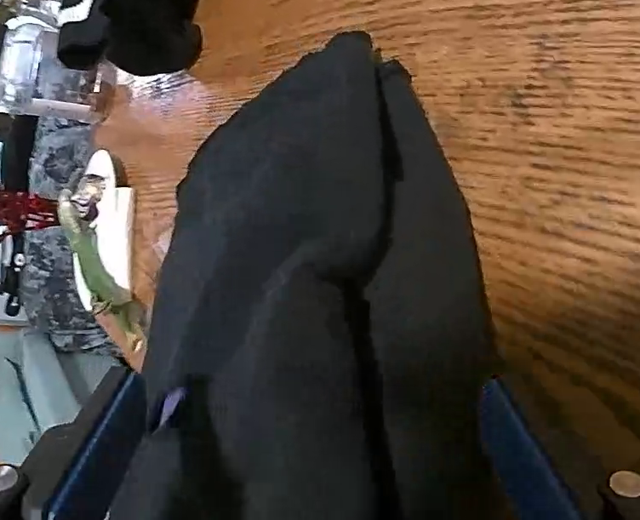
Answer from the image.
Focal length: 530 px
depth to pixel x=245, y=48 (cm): 25.4
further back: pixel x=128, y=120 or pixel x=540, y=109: pixel x=128, y=120
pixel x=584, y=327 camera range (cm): 11.7
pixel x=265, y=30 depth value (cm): 23.7
